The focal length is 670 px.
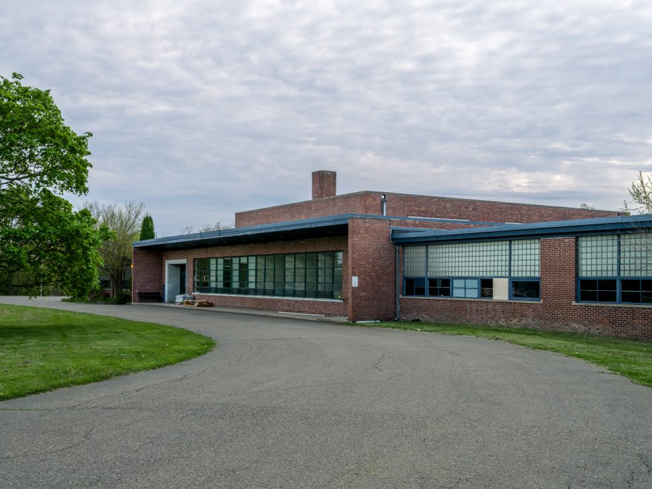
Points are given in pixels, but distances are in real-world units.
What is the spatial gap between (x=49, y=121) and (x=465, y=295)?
15894mm

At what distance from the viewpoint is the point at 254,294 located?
39042 millimetres

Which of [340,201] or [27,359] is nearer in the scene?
[27,359]

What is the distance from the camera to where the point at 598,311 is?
825 inches

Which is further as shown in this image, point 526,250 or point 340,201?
point 340,201

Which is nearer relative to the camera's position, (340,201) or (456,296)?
(456,296)

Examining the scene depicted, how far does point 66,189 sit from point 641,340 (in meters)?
18.0

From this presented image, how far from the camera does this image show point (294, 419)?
336 inches

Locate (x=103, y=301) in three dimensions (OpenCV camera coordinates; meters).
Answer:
(-15.87, 4.10, 47.87)

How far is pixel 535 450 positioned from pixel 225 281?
118 ft

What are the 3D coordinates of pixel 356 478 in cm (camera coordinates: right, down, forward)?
(28, 216, 617)

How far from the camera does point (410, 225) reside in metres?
31.0

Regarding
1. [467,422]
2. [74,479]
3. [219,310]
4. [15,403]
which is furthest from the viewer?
[219,310]

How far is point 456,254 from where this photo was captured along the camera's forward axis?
86.1 ft

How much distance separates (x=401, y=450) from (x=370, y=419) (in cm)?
147

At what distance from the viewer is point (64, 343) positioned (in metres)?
17.9

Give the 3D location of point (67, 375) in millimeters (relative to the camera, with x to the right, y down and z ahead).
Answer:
(-4694, 2384, 12178)

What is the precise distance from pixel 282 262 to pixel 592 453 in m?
30.0

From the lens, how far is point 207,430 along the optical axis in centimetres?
796

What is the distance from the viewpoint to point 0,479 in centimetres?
611

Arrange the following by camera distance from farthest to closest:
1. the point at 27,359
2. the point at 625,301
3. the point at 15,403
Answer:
the point at 625,301 > the point at 27,359 > the point at 15,403

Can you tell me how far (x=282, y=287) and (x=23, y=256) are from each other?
739 inches

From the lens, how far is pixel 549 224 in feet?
72.9
